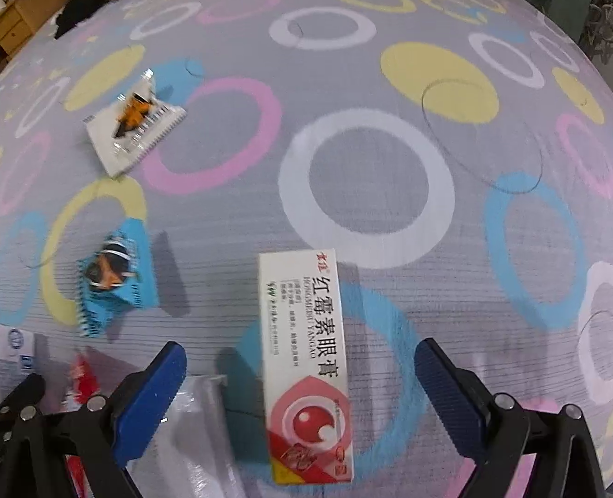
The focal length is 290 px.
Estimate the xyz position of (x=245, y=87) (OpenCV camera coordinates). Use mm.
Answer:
(-45, -123, 188)

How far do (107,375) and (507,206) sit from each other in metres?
0.264

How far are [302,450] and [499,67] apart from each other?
0.360 m

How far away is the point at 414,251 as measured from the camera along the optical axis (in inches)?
5.58

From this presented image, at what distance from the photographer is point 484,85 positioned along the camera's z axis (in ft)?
0.622

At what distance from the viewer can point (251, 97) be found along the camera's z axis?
0.601ft

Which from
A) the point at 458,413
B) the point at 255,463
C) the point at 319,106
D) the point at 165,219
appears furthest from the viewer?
the point at 319,106

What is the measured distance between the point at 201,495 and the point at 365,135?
0.720 feet

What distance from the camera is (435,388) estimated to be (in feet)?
0.291

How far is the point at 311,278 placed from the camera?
116 mm

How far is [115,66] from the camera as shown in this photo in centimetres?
22.4

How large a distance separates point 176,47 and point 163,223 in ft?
0.704

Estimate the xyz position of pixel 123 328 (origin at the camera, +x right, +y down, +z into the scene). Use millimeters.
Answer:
(-103, 43, 131)

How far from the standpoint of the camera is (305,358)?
0.104 meters

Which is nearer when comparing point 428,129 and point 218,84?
point 428,129

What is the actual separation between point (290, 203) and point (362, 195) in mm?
40

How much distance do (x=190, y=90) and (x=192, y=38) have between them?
4.28 inches

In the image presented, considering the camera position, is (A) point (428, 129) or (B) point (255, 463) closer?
(B) point (255, 463)

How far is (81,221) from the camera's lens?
155 millimetres

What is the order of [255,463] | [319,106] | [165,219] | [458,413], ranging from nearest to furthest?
[458,413]
[255,463]
[165,219]
[319,106]

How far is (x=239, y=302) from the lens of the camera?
136mm

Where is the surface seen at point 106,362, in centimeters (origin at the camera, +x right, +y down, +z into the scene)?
(-11.5, 6.4, 12.4)

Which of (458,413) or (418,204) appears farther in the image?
(418,204)
